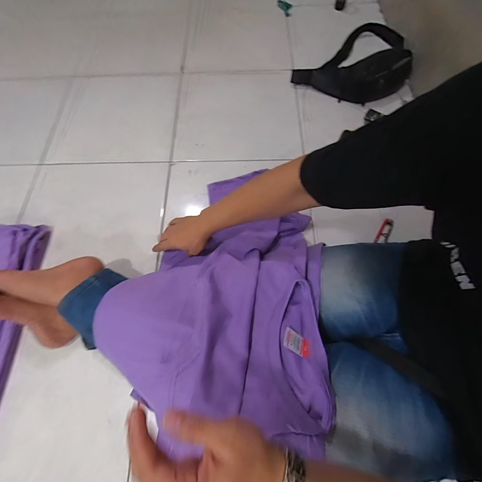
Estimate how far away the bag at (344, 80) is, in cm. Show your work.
Edges: (294, 84), (384, 25)
Physical size ≈ 35.7 cm
Size in the image = √((384 − 294)² + (84 − 25)²) = 108 px
Focal length ≈ 240 px
Distance from the camera = focal length × physical size ÷ size in the image = 240 × 35.7 ÷ 108 = 79.3 cm
